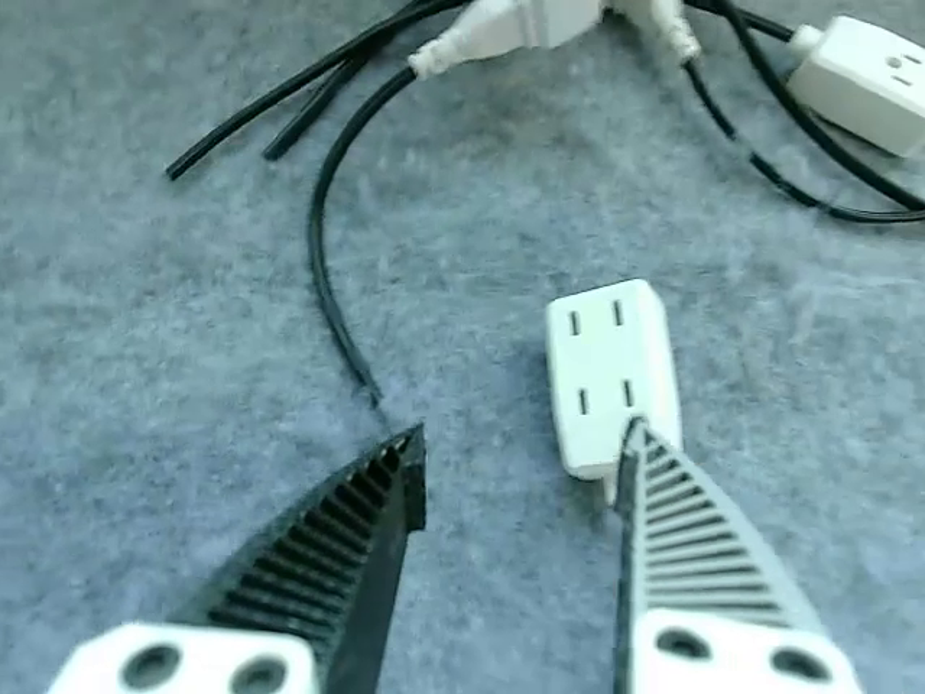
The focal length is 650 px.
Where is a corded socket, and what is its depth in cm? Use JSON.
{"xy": [610, 376], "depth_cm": 17.2}
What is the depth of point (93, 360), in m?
0.195
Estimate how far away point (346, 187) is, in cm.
22.0
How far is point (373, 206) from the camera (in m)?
0.218
